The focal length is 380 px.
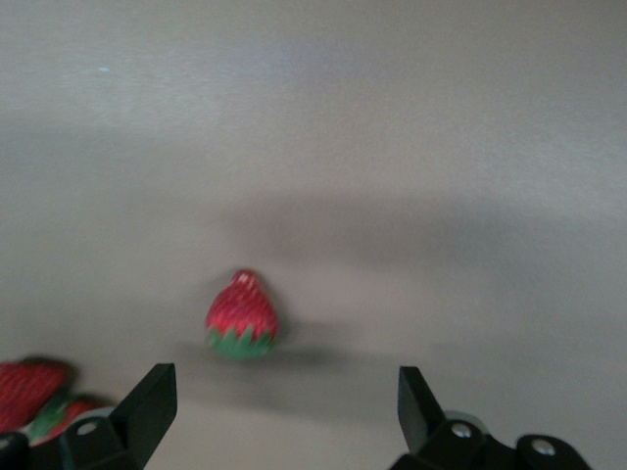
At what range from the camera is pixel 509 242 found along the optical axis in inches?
6.62

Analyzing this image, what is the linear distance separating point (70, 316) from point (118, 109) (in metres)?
0.10

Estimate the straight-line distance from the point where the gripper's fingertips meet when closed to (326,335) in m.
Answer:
0.03

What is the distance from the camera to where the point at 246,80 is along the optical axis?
6.04 inches

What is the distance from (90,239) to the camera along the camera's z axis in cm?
16.7

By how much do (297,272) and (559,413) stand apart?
149 mm

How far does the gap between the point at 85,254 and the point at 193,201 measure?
0.182 feet

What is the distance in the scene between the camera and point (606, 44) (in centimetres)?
15.1

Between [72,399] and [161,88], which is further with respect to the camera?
[72,399]

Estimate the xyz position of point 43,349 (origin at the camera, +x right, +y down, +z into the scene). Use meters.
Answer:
(-0.130, 0.054, 0.179)

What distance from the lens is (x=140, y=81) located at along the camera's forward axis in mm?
153

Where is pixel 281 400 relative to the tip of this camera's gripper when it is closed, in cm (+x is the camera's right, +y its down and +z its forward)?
(-0.6, 2.1, 2.1)

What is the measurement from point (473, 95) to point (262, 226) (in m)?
0.10

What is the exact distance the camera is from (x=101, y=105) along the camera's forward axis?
0.15 meters

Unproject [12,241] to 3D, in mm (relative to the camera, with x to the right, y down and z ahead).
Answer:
(-135, 2, 167)

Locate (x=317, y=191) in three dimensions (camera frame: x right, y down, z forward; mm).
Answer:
(1, -19, 163)

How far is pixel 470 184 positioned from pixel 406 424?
3.94 inches

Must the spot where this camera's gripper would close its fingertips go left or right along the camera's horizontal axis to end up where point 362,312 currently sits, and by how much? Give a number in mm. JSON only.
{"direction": "right", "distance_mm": 32}

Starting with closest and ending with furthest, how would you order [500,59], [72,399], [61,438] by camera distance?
1. [61,438]
2. [500,59]
3. [72,399]

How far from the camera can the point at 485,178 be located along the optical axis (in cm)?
16.2

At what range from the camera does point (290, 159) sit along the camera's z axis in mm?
160

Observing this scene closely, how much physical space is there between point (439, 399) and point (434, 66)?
152 mm

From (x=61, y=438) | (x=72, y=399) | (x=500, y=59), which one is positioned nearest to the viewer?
(x=61, y=438)

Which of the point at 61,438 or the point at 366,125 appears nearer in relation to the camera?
the point at 61,438

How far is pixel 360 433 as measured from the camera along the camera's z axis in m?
0.19

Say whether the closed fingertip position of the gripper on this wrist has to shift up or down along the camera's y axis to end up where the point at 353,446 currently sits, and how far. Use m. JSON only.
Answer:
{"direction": "down", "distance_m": 0.046}

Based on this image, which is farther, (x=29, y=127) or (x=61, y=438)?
(x=29, y=127)
